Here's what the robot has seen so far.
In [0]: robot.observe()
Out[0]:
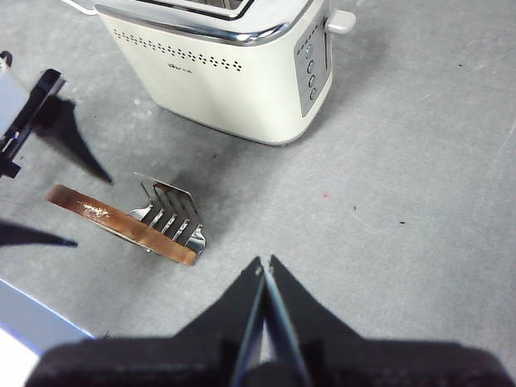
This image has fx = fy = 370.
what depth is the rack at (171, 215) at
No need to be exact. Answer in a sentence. The distance between the lens and the rack at (171, 215) is 470 mm.
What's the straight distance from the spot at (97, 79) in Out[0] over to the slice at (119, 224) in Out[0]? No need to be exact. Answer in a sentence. The direct distance between the spot at (97, 79) in Out[0] and the slice at (119, 224) in Out[0] works out to 373 mm.
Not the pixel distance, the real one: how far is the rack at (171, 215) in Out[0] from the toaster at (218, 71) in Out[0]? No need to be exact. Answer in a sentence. The distance separating the rack at (171, 215) in Out[0] and the toaster at (218, 71) in Out[0] is roughly 188 mm.
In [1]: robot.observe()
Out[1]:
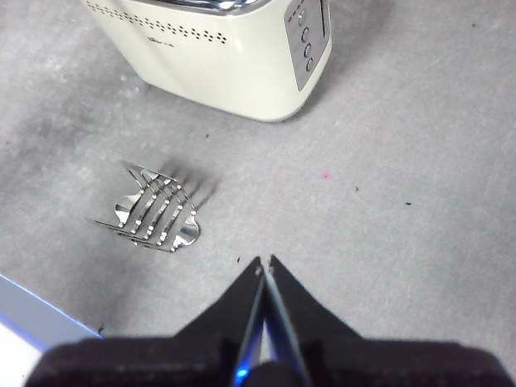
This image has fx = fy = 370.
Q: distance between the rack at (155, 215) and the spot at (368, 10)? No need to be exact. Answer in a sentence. Measured point to point, the rack at (155, 215) and the spot at (368, 10) are 376 mm apart.
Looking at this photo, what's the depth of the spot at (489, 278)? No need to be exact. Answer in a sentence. Looking through the camera, the spot at (489, 278) is about 340 mm away.
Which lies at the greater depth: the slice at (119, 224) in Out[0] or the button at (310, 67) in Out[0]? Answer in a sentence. For the slice at (119, 224) in Out[0] versus the button at (310, 67) in Out[0], the deeper object is the button.
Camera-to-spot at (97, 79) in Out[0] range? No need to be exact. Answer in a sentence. Looking through the camera, the spot at (97, 79) in Out[0] is about 612 mm away.
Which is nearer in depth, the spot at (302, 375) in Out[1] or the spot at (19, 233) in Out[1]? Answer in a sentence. Of the two, the spot at (302, 375) in Out[1] and the spot at (19, 233) in Out[1], the one nearest the camera is the spot at (302, 375) in Out[1].
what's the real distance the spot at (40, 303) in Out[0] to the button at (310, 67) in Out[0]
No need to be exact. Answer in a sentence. From the spot at (40, 303) in Out[0] to the button at (310, 67) in Out[0] it is 413 mm.
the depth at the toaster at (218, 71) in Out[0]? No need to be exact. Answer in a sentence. The camera is separated from the toaster at (218, 71) in Out[0] by 382 mm.
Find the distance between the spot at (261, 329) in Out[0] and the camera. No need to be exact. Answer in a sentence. In camera coordinates, the spot at (261, 329) in Out[0] has a depth of 112 mm.
